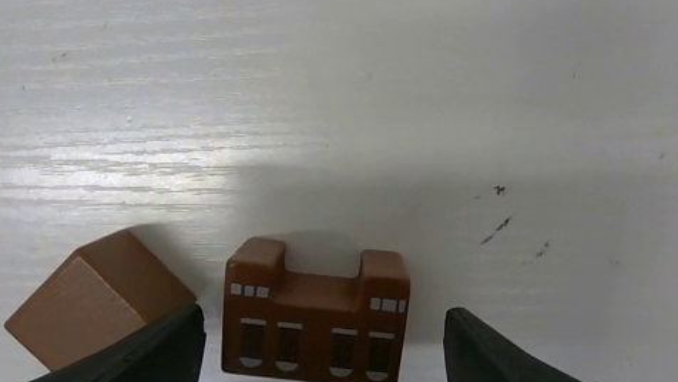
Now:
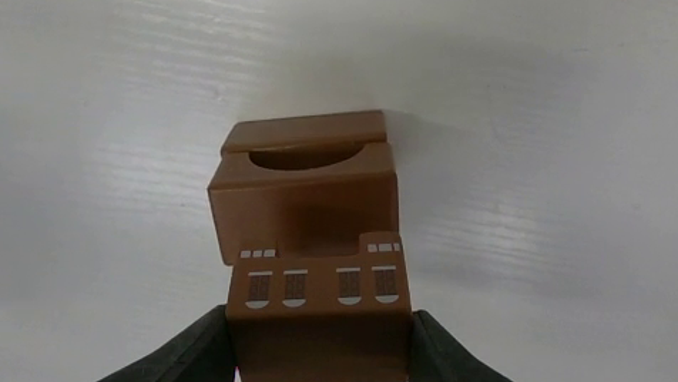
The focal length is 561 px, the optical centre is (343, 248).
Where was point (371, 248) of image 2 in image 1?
moved
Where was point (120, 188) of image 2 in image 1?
out of view
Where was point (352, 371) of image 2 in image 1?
moved
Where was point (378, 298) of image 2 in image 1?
moved
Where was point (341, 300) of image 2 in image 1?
moved
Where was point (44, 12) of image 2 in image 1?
out of view
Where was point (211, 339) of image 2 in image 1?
on the gripper
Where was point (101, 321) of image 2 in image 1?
out of view
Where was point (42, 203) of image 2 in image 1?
out of view
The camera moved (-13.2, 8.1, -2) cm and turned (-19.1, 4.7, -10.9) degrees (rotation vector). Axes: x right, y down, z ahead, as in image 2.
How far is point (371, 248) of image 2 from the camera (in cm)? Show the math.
Match in image 1: it moved, so can't triangulate
Depth ≈ 14.6 cm
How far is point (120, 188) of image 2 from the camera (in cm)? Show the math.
Match in image 1: out of view, so can't triangulate
Depth ≈ 24.0 cm
